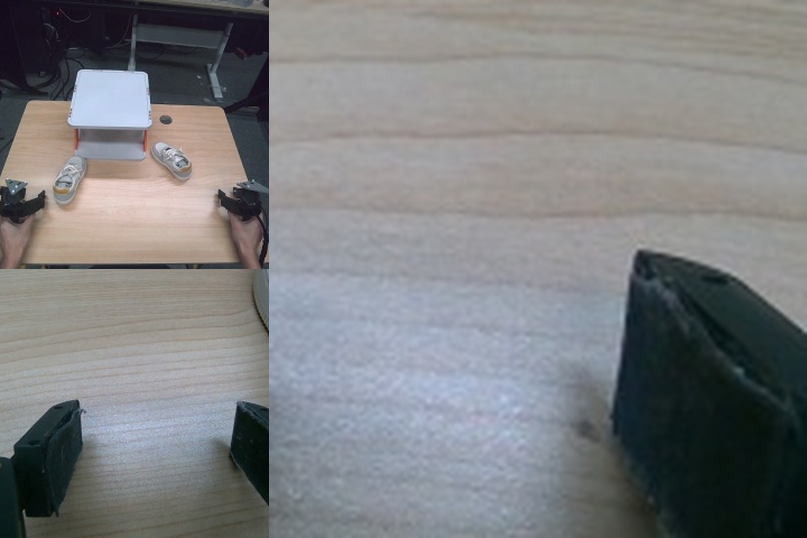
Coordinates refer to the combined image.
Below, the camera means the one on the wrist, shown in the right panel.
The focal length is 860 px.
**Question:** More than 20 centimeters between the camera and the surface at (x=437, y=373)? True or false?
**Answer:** False

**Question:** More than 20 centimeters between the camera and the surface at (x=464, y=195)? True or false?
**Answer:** False

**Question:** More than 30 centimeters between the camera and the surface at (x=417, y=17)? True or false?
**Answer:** False

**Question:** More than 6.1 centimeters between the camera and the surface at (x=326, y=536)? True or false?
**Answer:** True

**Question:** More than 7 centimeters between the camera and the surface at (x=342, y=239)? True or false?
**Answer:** True

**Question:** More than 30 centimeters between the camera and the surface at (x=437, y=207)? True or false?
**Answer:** False

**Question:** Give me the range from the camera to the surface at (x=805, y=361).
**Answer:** Approx. 7.6 centimeters

